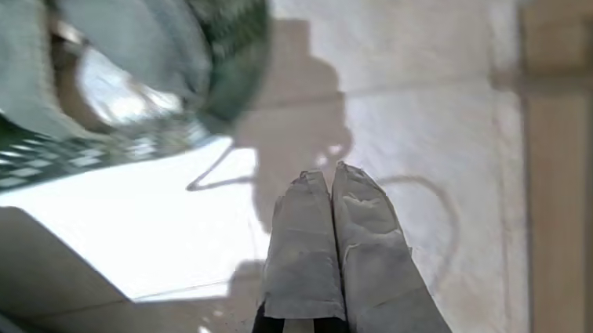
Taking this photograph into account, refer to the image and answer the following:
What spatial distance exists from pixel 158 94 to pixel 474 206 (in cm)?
44.0

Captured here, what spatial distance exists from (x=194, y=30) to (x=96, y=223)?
27.1 centimetres

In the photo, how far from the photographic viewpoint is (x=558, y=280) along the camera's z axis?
0.66 meters

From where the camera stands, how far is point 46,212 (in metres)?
0.58

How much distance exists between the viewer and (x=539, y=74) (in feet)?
2.11

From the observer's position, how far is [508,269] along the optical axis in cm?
70.1

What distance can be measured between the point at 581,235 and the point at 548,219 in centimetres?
5.5

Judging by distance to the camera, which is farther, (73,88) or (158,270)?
(158,270)

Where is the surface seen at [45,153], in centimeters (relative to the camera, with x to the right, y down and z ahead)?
(-20.1, -1.1, 39.6)

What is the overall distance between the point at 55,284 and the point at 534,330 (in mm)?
648

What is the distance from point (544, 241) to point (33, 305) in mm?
655

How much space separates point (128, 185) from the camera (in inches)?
23.48

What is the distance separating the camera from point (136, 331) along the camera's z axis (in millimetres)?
603

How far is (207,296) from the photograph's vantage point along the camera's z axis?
61.8 cm

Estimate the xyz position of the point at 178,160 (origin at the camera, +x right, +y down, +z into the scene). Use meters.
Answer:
(-0.144, -0.007, 0.605)

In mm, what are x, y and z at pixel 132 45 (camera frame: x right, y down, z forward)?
(-143, -104, 438)

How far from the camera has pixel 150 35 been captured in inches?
17.34

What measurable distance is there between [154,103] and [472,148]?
0.42 metres

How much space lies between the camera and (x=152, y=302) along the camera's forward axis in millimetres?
605

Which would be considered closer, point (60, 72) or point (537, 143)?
point (60, 72)

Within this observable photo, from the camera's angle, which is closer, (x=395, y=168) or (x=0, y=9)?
(x=0, y=9)
